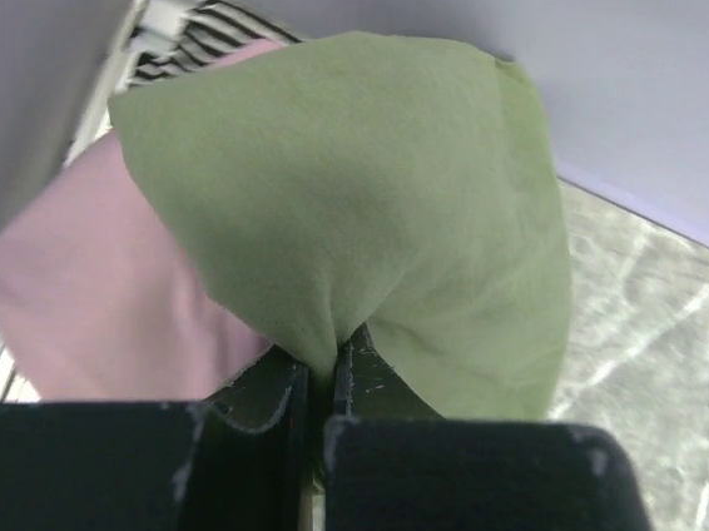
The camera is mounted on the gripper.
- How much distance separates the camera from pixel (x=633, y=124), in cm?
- 26.2 cm, roughly.
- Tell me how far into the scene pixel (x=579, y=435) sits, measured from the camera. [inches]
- It's 1.3 in away.
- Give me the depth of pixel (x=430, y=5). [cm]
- 23.0 cm from the camera.
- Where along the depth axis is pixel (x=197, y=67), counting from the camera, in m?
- That's 0.265 m.
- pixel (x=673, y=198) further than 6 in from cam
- yep
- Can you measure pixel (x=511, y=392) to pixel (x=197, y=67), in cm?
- Around 23.8 cm, point to point.
